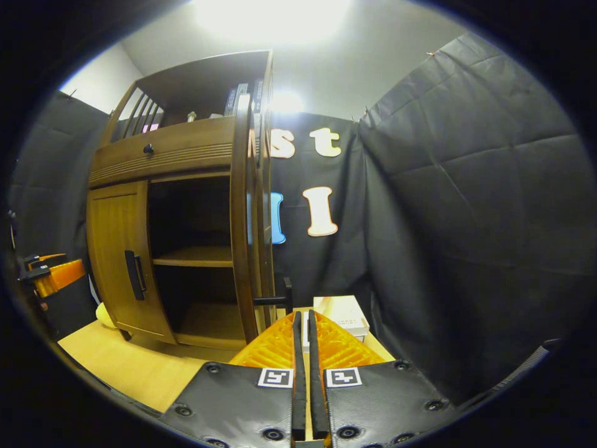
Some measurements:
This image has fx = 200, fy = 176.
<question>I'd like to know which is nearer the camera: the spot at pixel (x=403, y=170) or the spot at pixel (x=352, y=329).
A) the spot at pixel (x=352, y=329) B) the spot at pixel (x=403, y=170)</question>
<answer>A)</answer>
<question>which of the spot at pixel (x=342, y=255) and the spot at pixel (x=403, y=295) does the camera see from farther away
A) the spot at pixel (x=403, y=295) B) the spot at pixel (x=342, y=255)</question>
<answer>B)</answer>
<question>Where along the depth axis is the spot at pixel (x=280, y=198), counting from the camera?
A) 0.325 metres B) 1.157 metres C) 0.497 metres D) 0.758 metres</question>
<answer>B)</answer>
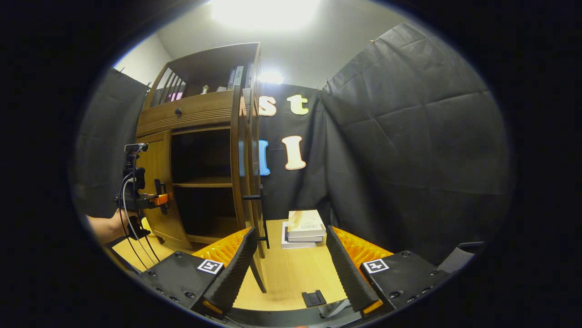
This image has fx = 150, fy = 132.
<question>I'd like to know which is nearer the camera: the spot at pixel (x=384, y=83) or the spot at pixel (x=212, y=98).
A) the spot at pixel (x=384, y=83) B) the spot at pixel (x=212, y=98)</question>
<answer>B)</answer>
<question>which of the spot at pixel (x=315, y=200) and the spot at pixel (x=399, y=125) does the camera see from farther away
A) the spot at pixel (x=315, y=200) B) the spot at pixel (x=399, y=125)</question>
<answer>A)</answer>
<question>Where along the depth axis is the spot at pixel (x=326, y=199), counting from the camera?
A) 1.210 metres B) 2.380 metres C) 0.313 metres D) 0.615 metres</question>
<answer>A)</answer>
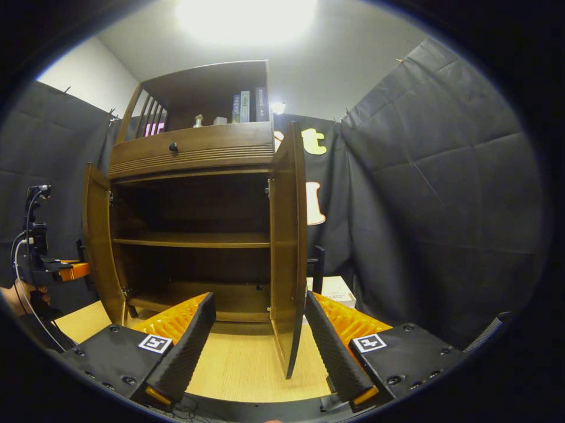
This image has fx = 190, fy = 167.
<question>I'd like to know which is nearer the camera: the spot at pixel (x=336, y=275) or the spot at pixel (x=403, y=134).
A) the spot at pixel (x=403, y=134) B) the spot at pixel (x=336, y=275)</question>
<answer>A)</answer>
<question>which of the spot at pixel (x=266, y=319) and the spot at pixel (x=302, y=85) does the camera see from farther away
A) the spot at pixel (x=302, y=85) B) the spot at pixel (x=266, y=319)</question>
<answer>A)</answer>
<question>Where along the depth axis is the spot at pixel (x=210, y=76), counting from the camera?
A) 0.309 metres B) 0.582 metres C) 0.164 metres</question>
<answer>B)</answer>
